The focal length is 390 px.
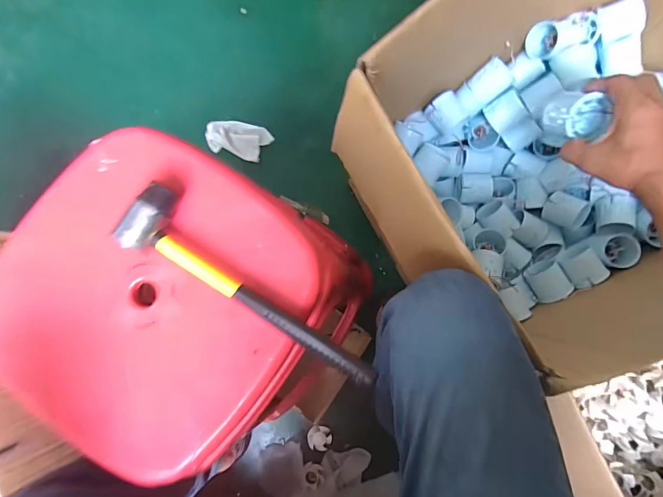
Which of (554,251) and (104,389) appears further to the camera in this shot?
(554,251)

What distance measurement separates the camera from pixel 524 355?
326mm

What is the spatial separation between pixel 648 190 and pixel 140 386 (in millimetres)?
496

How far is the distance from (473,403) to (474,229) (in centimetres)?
42.6

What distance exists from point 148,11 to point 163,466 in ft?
3.086

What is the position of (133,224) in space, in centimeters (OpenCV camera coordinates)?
(-16.6, -2.0, 31.7)

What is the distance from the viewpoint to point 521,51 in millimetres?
627

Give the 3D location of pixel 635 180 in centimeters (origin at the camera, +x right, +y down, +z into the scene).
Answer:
(29.0, -6.5, 38.4)

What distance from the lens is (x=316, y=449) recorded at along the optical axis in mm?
723

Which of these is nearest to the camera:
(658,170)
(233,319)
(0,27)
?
(233,319)

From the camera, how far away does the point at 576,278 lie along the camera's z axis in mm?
624

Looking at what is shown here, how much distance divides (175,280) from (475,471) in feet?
0.945

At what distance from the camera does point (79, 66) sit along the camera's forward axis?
32.94 inches

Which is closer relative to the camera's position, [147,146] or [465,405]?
[465,405]

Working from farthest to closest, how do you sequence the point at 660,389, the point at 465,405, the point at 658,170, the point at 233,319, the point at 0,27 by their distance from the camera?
the point at 0,27 > the point at 660,389 > the point at 658,170 > the point at 233,319 > the point at 465,405

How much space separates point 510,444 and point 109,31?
106.3 centimetres

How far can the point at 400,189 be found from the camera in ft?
1.358

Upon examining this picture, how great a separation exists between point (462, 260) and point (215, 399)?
0.838 feet

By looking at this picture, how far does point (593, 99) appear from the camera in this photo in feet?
1.441

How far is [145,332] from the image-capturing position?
0.333m

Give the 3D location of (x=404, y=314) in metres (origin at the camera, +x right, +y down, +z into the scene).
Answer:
(0.064, 0.058, 0.345)

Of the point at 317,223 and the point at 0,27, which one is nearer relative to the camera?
the point at 317,223

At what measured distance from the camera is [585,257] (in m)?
0.625
